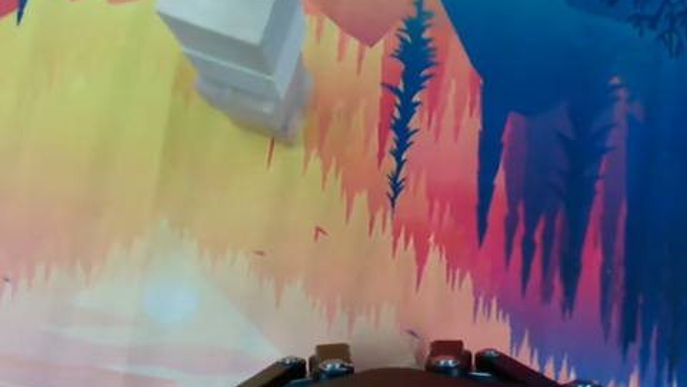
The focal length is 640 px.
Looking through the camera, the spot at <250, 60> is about 19.5 cm away.
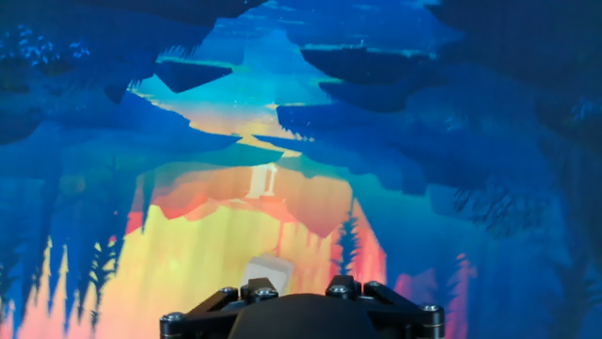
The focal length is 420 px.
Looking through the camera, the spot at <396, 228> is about 37.7 cm away.
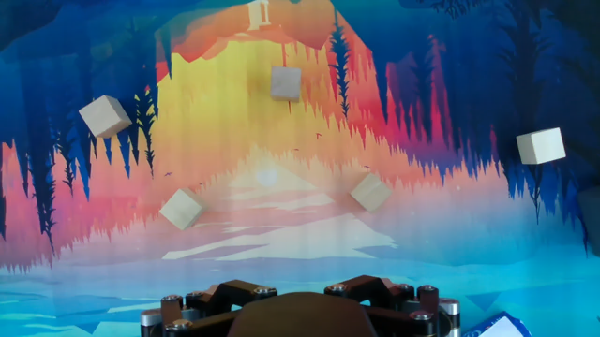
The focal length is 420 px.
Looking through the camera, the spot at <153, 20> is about 43.9 cm away.
